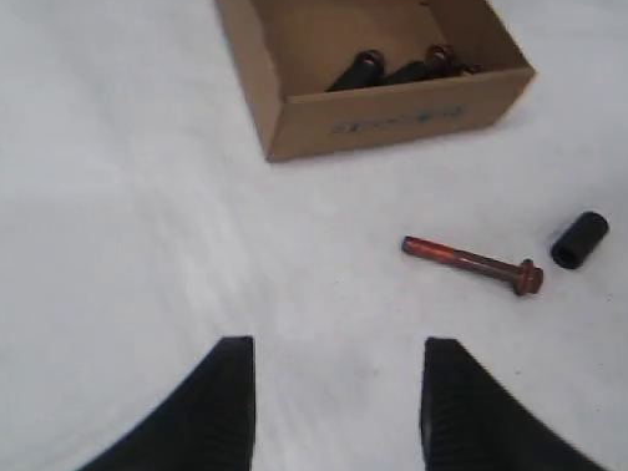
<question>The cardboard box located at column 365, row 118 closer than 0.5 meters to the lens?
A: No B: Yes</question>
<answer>B</answer>
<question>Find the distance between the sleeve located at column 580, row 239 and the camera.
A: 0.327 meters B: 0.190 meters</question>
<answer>A</answer>
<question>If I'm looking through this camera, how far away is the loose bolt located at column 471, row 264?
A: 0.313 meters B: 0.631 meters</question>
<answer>A</answer>
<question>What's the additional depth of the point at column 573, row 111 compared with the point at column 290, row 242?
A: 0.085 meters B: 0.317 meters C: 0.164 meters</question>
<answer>A</answer>
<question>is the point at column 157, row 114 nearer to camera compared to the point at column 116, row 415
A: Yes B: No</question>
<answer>B</answer>
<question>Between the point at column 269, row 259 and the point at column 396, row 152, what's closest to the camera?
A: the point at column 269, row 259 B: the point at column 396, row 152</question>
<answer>A</answer>
